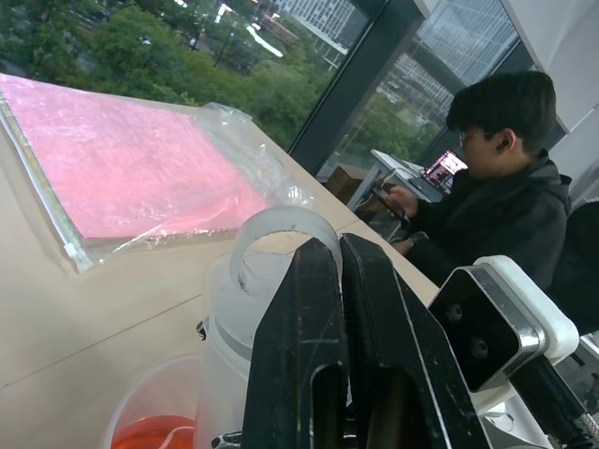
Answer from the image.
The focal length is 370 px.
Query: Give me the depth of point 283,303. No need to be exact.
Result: approx. 7 cm
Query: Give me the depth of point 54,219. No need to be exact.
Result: approx. 32 cm
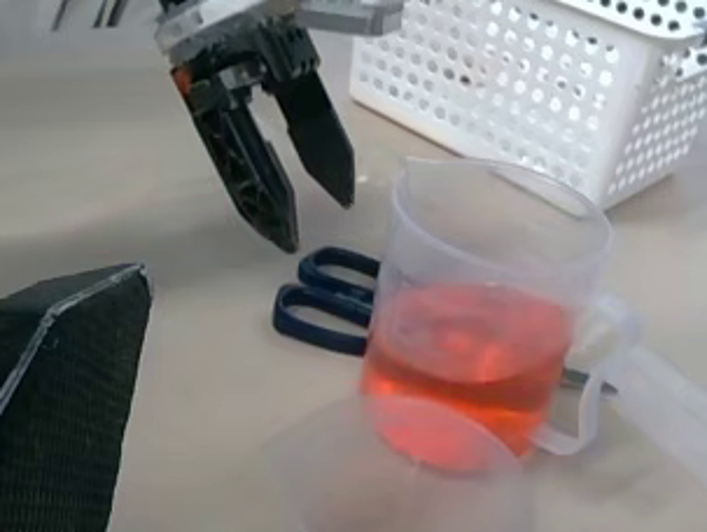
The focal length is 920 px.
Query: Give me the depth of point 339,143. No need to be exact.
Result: approx. 45 cm
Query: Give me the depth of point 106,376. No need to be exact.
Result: approx. 9 cm
